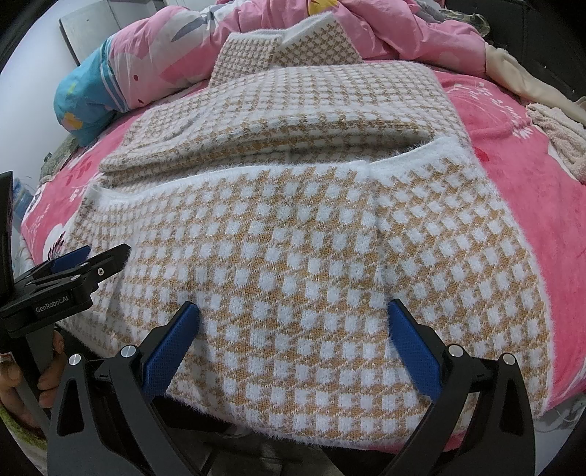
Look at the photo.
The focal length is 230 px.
> The checked sweater @ (300,264) or the point at (110,225), which one's closer?
The checked sweater @ (300,264).
> Tell me how far into the scene the point at (193,283) sits, measured from the camera. A rough figure will do.
109 mm.
> I want to know how far the point at (302,303) is from the camera. A rough figure will do.
101 mm.
> Does the point at (321,96) appear deeper in the image than the point at (317,140)? Yes or no?
Yes.
> What's the depth to the point at (188,385)? A rough figure will do.
93 mm.
